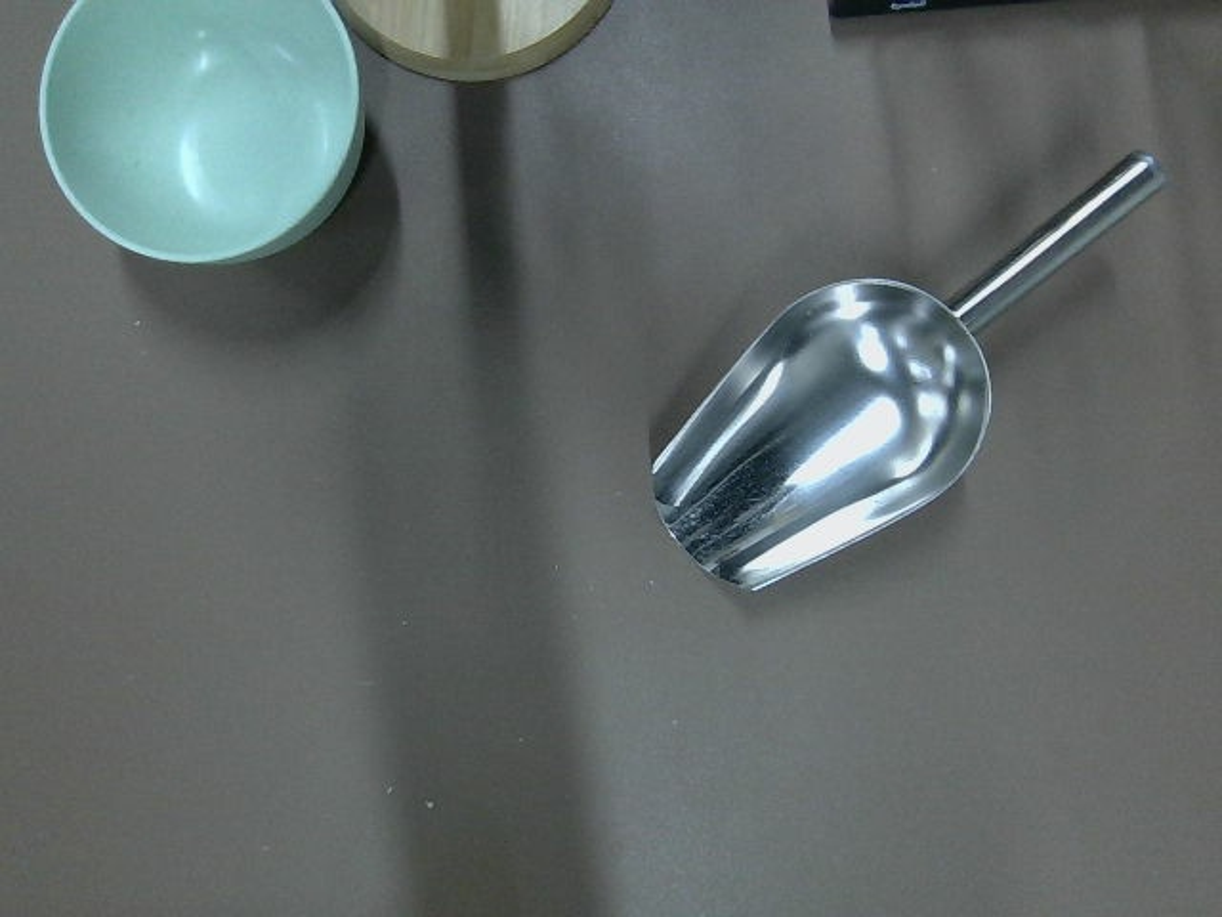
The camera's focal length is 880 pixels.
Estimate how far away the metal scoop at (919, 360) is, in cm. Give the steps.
True size ≈ 8.1 cm
Edge pixels: (879, 279), (970, 461)
Size in pixels = √((970 − 879)² + (461 − 279)²) = 203 px
Depth = focal length × true size / size in pixels = 880 × 8.1 / 203 = 35.1 cm
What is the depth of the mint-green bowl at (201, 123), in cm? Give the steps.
True size ≈ 13.3 cm
Edge pixels: (42, 131), (361, 131)
Size in pixels = 361 − 42 = 319 px
Depth = focal length × true size / size in pixels = 880 × 13.3 / 319 = 36.7 cm
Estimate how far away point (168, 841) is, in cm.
40.7
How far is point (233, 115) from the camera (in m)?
0.405
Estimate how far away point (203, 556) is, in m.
0.409
